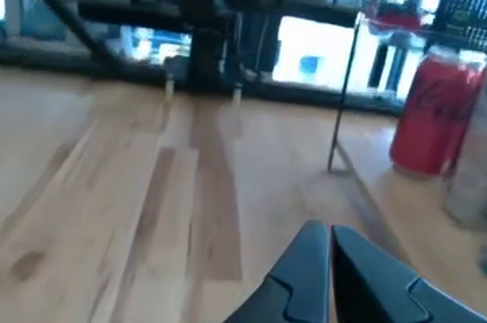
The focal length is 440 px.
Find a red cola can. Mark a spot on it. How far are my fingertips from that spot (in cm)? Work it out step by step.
Where the fingertips would meet: pixel (339, 240), depth ≈ 10.9 cm
Red cola can: pixel (445, 84), depth ≈ 41.5 cm
Forward = object depth − fingertip depth = 41.5 − 10.9 = 30.6 cm
Right of the fingertips ≈ 13.1 cm
Down from the fingertips ≈ -9.7 cm
Total distance = √(forward² + right² + down²) = √(30.6² + 13.1² + (-9.7)²) = 34.7 cm
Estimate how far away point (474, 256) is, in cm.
35.0
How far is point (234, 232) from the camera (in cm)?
39.3
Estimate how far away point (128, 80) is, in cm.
69.9
